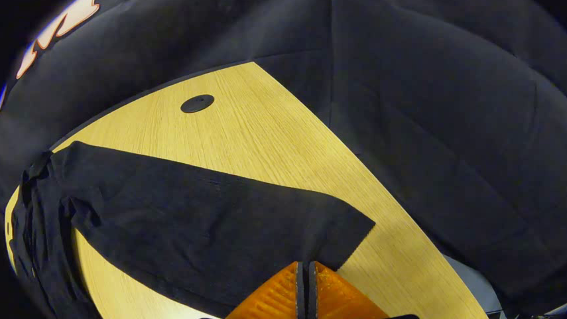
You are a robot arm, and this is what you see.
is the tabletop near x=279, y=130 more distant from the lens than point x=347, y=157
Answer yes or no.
Yes.

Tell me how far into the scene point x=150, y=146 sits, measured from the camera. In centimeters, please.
24.0 cm.

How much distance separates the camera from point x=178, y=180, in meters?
0.193 m.

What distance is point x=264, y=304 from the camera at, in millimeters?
79 mm.

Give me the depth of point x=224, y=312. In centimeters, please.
10.4 cm.

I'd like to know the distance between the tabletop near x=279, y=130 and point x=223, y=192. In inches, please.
3.9 in.

